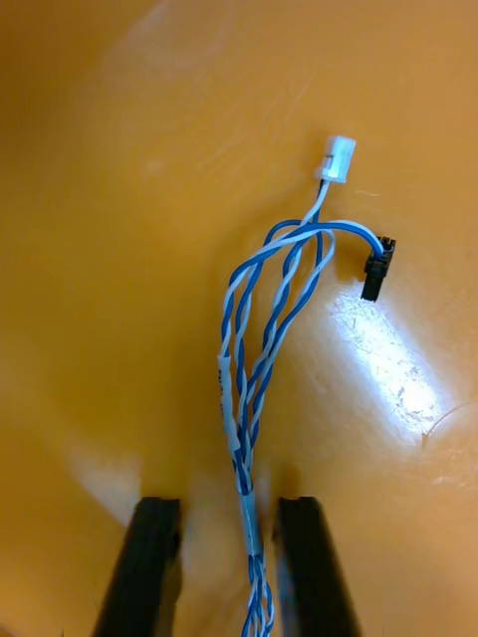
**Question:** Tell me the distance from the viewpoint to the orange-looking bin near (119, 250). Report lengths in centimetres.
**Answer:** Approximately 8.6 centimetres.

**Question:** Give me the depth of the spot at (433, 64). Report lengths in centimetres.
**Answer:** About 8.1 centimetres from the camera.

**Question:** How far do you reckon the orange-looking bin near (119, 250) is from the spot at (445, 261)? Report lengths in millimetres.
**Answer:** About 75 millimetres apart.

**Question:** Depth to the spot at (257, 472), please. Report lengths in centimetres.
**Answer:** Somewhere near 10.3 centimetres.

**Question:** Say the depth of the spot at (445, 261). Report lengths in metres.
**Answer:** About 0.092 metres from the camera.

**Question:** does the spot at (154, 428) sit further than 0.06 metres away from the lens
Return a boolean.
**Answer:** True

